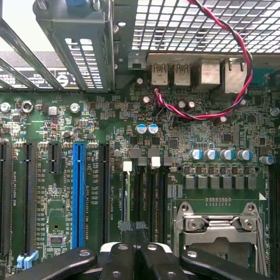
The distance from point (148, 223) to the processor socket near (221, 224) is 6.0cm.
The camera is separated from point (17, 200) by 18.1cm.
In camera coordinates, point (208, 236) has a depth of 18.8cm.
The distance between the camera and the processor socket near (221, 224) comes out to 19.1cm.
Measured from the camera, point (127, 141) is 19.3cm away.
Point (148, 223) has a depth from the camera of 18.8cm.
Measured from the camera, point (75, 192) is 17.9cm away.
